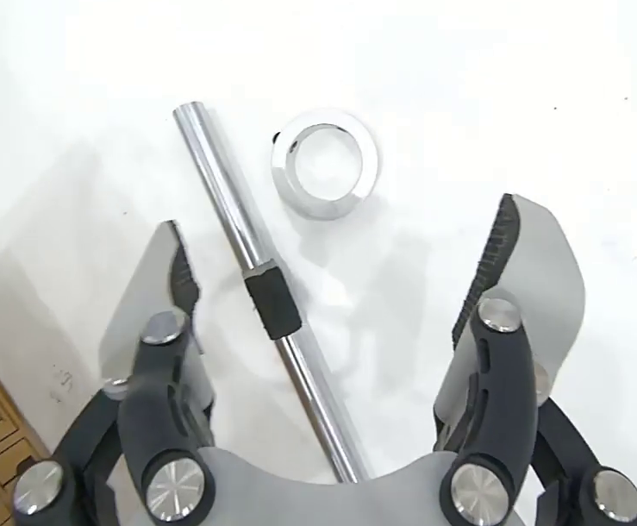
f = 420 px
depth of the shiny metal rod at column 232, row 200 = 20.0 cm
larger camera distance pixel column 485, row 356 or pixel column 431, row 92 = pixel column 431, row 92
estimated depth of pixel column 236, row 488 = 6.7 cm
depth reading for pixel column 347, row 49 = 18.4 cm
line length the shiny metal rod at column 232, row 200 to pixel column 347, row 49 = 9.1 cm
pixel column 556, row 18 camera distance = 16.1 cm
